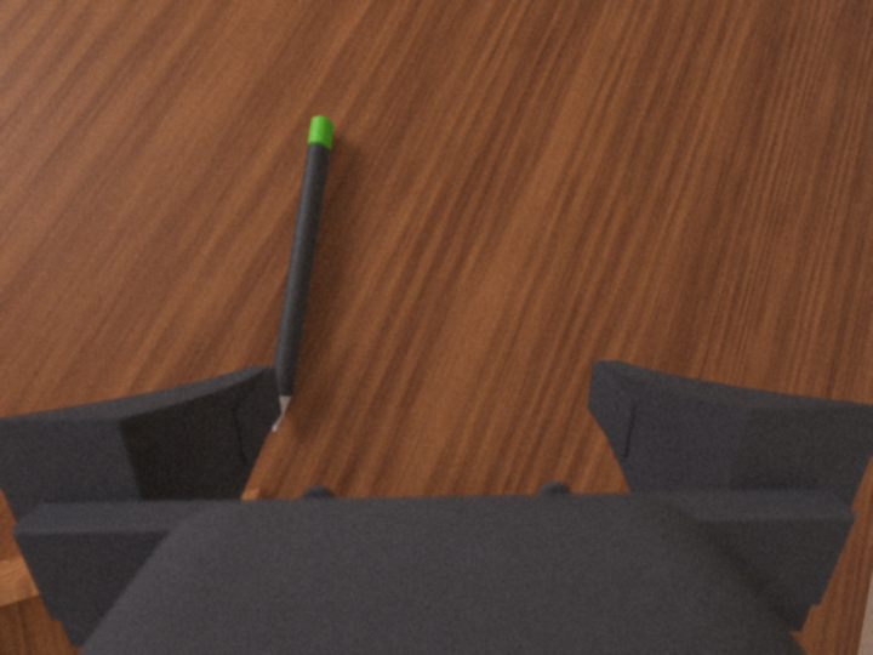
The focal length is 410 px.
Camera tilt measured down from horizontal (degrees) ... 72°
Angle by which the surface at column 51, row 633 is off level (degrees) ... 0°
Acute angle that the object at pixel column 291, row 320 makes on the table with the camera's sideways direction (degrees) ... 83°
